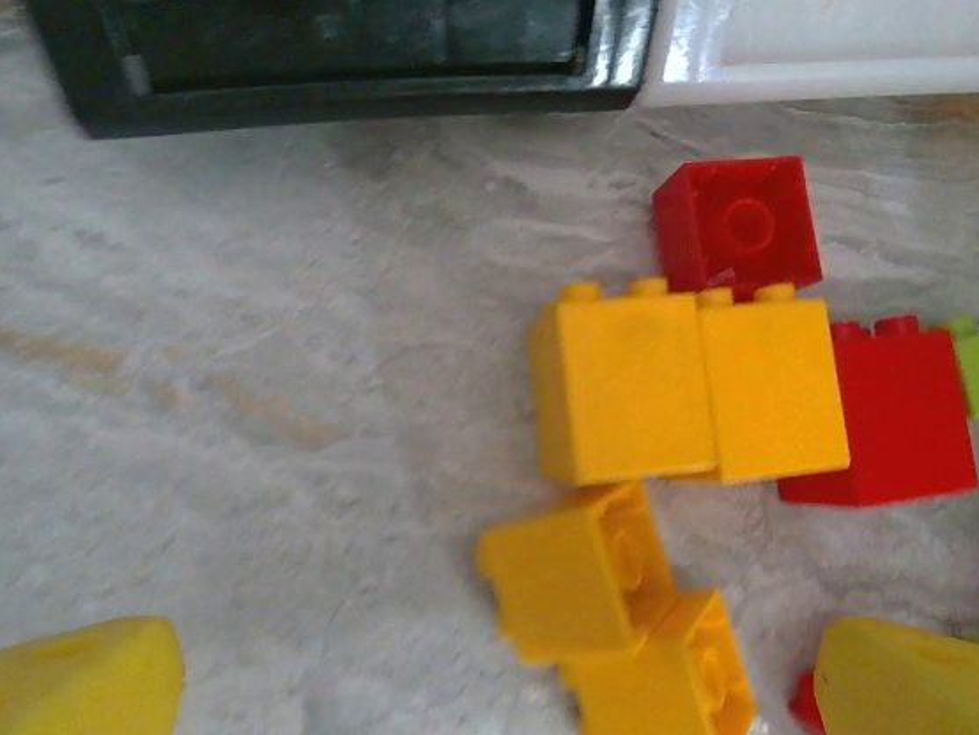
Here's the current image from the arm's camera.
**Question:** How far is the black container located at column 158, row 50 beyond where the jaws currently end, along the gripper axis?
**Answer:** About 77 millimeters along the axis.

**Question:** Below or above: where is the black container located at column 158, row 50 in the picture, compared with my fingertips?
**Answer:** In the picture, the black container located at column 158, row 50 is above the fingertips.

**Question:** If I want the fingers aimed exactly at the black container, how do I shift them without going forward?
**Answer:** Roughly 65 millimeters left and 75 millimeters up.

